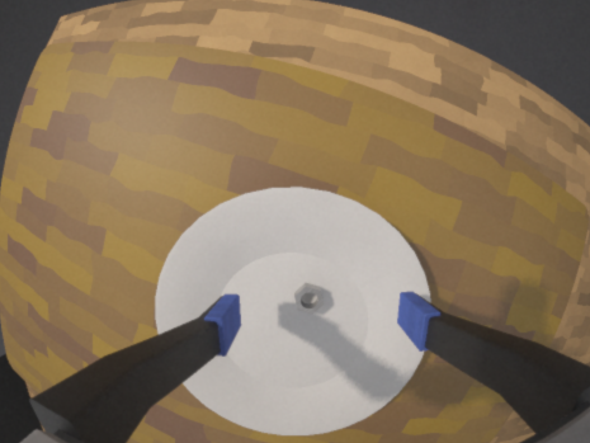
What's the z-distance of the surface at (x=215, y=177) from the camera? It's about 16.7 cm away.
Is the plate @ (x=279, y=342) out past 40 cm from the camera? No.
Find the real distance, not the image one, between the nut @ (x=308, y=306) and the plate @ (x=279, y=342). approx 3.4 cm
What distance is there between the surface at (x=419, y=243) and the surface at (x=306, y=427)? ~15.4 cm
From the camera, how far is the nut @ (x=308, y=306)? That's 16.2 cm.
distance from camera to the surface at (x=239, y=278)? It's roughly 16.7 cm from the lens.
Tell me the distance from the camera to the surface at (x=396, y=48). Close to 15.9 cm.
